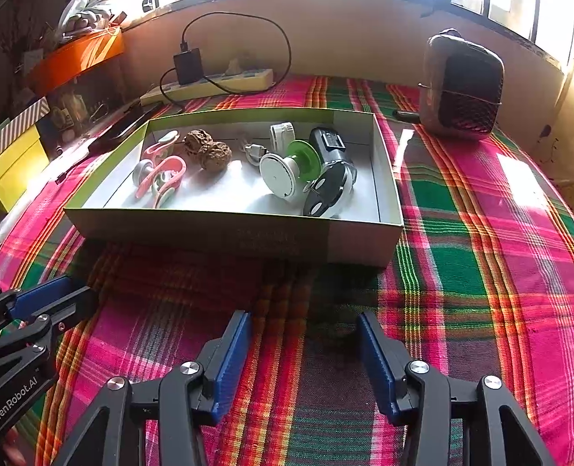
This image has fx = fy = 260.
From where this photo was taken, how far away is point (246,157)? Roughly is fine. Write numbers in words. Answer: twenty-two centimetres
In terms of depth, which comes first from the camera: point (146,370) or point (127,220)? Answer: point (146,370)
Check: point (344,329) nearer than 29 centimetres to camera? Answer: yes
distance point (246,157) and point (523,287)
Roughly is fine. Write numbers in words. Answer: twenty-five centimetres
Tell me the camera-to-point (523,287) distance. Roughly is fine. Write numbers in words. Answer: twelve centimetres
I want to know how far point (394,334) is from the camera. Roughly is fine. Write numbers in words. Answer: twelve centimetres
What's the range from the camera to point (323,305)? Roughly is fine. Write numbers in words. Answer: thirteen centimetres
